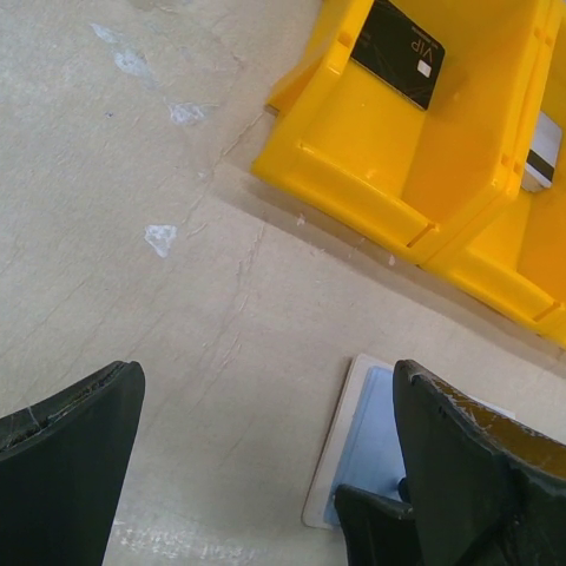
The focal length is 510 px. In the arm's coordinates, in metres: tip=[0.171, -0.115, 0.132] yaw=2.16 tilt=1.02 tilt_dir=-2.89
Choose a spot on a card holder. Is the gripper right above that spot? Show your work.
Card holder: at (362, 438)
Where the gripper would land: (158, 359)
Gap right in the picture ~ 0.127 m
Gap up in the picture ~ -0.049 m
Picture right, in the arm's axes = (cos(yaw), sin(yaw)) = (cos(2.16), sin(2.16)) = (-0.556, 0.831)
Picture up, in the arm's axes = (-sin(yaw), cos(yaw)) = (-0.831, -0.556)
Move = gap right * picture right + gap up * picture up = 0.127 * (-0.556, 0.831) + (-0.049) * (-0.831, -0.556) = (-0.030, 0.133) m
New position = tip + move = (0.171, -0.115) + (-0.030, 0.133) = (0.141, 0.018) m
Length of the move = sqrt((-0.030)**2 + 0.133**2) = 0.136 m
Lined up (within 0.02 m)? 0.136 >= 0.02, so no
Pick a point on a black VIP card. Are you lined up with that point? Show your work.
Black VIP card: at (399, 50)
Where the gripper would land: (158, 359)
Gap right in the picture ~ 0.151 m
Gap up in the picture ~ 0.204 m
Picture right, in the arm's axes = (cos(yaw), sin(yaw)) = (cos(2.16), sin(2.16)) = (-0.556, 0.831)
Picture up, in the arm's axes = (-sin(yaw), cos(yaw)) = (-0.831, -0.556)
Move = gap right * picture right + gap up * picture up = 0.151 * (-0.556, 0.831) + 0.204 * (-0.831, -0.556) = (-0.253, 0.012) m
New position = tip + move = (0.171, -0.115) + (-0.253, 0.012) = (-0.082, -0.103) m
Length of the move = sqrt((-0.253)**2 + 0.012**2) = 0.253 m
Lined up (within 0.02 m)? 0.253 >= 0.02, so no
